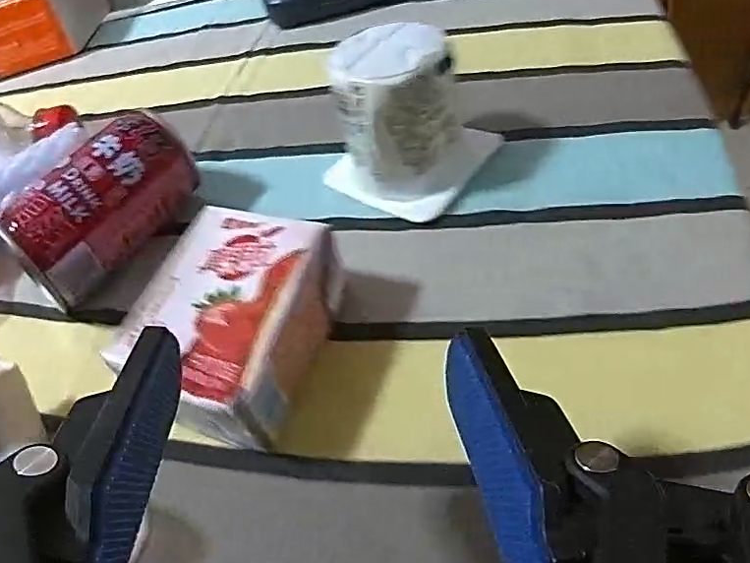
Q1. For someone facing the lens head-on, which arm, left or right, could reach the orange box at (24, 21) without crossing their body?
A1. Right.

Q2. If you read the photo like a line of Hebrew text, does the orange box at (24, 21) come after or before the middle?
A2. After.

